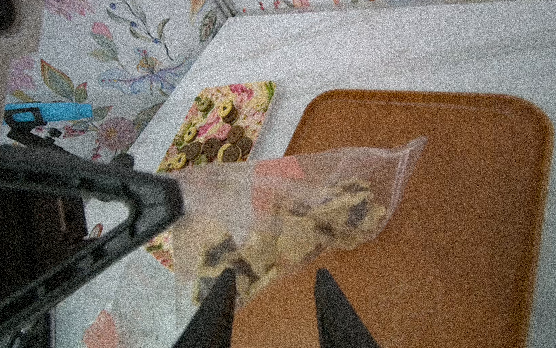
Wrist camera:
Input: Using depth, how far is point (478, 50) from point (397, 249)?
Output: 214 millimeters.
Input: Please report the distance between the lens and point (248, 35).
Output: 497 millimeters.
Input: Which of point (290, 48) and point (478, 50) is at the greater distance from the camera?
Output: Point (290, 48).
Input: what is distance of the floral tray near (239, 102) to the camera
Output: 403 millimeters.
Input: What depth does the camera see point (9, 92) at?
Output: 435 millimeters.
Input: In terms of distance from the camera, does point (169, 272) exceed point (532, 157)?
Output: Yes.
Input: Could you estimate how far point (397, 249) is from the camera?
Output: 200 millimeters.
